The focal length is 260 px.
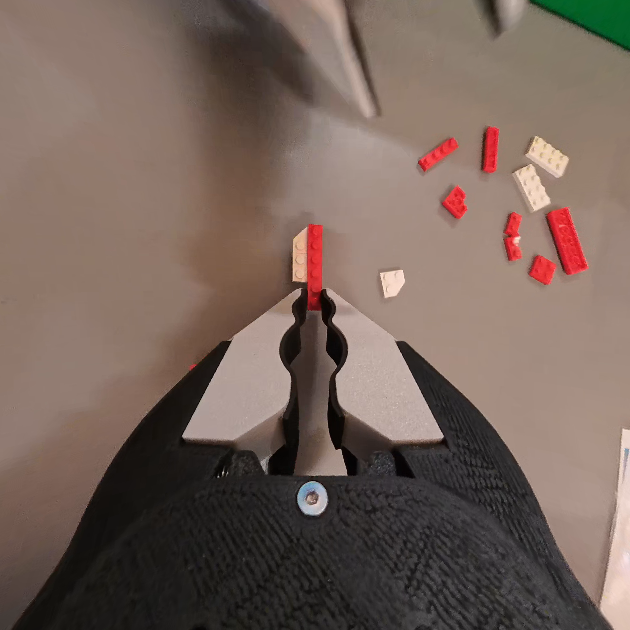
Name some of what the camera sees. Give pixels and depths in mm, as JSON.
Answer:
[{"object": "red-and-white lego assembly", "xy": [312, 259], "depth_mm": 145}, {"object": "grey table", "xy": [136, 170], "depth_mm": 149}]

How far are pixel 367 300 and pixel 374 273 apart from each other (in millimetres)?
19

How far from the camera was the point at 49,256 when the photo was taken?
13.9 centimetres

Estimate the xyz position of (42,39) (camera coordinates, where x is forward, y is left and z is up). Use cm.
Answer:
(14.5, 14.9, 15.1)

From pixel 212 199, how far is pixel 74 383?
12.3cm

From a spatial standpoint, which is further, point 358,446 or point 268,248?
point 268,248

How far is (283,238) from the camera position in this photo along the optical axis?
0.531 feet

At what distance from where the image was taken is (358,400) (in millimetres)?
74

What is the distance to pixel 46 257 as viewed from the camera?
139 millimetres

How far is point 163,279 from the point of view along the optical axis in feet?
0.487

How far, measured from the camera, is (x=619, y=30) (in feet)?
0.691

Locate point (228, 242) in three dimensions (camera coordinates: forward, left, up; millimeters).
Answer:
(156, 51, 43)

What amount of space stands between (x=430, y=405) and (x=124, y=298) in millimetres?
157

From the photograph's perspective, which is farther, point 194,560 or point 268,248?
point 268,248

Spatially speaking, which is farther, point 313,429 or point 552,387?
point 552,387

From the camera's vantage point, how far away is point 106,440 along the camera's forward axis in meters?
0.138

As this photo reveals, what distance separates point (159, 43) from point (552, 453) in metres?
0.366

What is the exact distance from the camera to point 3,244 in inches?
5.33
